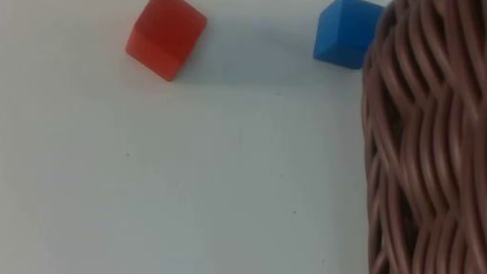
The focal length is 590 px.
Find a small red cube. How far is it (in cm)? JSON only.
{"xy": [166, 32], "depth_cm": 29.2}
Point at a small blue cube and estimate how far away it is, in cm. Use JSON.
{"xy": [348, 30], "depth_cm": 32.7}
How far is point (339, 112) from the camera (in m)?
0.35
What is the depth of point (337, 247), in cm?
33.9
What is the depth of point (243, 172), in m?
0.33
